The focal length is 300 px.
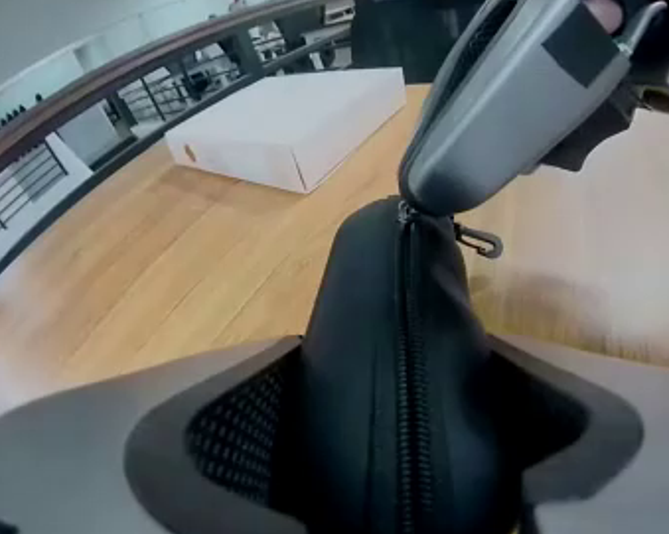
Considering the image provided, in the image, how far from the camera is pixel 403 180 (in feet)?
0.302

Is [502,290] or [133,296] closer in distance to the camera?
[502,290]

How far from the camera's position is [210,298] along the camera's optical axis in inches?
9.98

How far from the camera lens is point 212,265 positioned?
0.281 m

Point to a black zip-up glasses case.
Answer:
[401, 438]

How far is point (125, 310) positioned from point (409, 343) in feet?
0.965

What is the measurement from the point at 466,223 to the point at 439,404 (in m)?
0.178

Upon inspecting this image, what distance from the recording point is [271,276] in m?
0.248

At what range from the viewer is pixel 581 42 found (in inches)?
1.75

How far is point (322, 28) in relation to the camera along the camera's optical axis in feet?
6.467

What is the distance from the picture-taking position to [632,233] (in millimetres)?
155

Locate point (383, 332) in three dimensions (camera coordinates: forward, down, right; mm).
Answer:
(93, 20, 15)

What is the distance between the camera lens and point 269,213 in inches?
12.08

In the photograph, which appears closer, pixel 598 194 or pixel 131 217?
pixel 598 194

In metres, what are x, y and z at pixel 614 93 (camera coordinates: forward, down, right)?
(0.084, -0.073, 0.127)

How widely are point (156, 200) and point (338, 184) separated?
0.977 feet

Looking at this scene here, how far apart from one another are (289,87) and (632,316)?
0.498 meters

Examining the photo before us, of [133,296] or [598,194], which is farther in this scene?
[133,296]
